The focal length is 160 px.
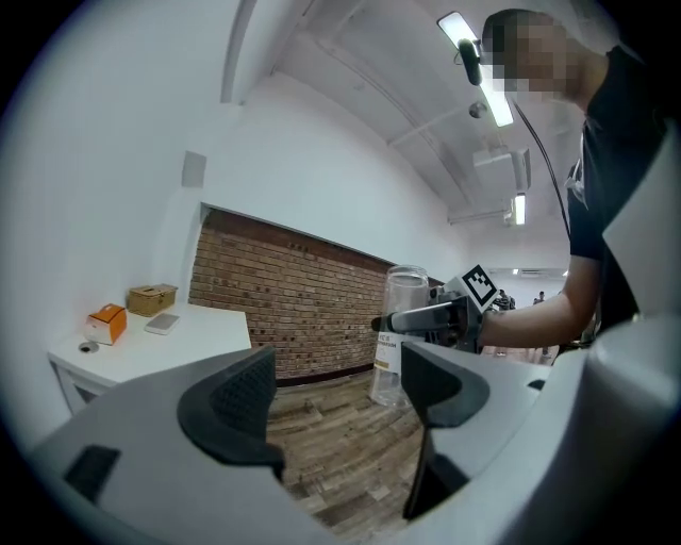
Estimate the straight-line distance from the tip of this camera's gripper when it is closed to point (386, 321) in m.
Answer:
0.106

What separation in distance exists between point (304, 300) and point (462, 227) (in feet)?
14.303

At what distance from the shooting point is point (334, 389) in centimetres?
136.6

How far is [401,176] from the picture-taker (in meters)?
1.962

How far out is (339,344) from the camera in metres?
1.601

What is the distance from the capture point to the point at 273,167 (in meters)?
1.052

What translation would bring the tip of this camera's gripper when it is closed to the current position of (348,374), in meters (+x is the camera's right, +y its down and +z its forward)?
(0.095, 1.128, 1.551)

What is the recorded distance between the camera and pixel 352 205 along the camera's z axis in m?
1.484

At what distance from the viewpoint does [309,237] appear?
1388 millimetres

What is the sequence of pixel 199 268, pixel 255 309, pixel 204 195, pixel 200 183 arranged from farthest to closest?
1. pixel 255 309
2. pixel 199 268
3. pixel 204 195
4. pixel 200 183

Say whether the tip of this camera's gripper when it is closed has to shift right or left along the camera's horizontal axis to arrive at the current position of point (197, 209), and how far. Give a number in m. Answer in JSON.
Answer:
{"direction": "left", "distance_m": 0.907}

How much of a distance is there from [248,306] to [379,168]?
198.6cm

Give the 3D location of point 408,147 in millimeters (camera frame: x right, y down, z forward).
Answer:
(962, -1745, 1823)

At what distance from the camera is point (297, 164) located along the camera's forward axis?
1154 millimetres

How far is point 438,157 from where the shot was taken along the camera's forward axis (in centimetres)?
181.7

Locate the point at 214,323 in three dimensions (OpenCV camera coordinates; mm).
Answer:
(-587, 243, 624)

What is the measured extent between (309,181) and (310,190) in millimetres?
78

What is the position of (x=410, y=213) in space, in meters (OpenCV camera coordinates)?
(0.982, -0.809, 2.056)

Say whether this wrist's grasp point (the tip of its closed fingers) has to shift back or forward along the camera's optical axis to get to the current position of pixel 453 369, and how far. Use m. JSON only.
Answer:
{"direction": "back", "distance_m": 0.061}

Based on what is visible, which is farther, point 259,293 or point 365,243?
point 365,243

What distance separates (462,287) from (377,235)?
1.552 m

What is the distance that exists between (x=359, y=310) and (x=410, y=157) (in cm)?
230.8

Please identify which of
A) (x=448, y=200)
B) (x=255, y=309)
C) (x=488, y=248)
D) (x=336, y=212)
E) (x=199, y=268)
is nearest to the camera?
(x=199, y=268)

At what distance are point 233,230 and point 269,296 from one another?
57.6 centimetres

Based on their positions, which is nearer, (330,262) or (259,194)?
(259,194)

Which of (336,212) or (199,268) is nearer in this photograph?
(199,268)

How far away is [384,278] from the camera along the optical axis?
1.955 meters
